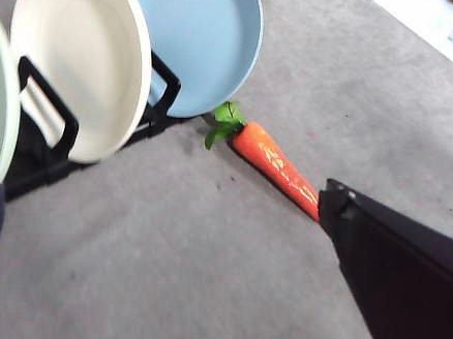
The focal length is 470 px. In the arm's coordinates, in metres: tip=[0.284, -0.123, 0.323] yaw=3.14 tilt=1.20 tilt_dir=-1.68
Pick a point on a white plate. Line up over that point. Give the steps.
White plate: at (80, 28)
Where the gripper would land: below the image
Gap right in the image ≈ -0.043 m
Gap up in the image ≈ 0.321 m
Image right, in the arm's axes = (cos(yaw), sin(yaw)) = (cos(3.14), sin(3.14)) = (-1.000, 0.002)
Image up, in the arm's axes = (-sin(yaw), cos(yaw)) = (-0.002, -1.000)
Move = gap right × image right + gap up × image up = -0.043 × (-1.000, 0.002) + 0.321 × (-0.002, -1.000) = (0.042, -0.321) m
Goal = tip + move = (0.284, -0.123) + (0.042, -0.321) = (0.326, -0.444) m
Length of the move = √(0.042² + (-0.321)²) = 0.324 m
Lined up before moving (within 0.02 m)? 0.324 ≥ 0.02, so no
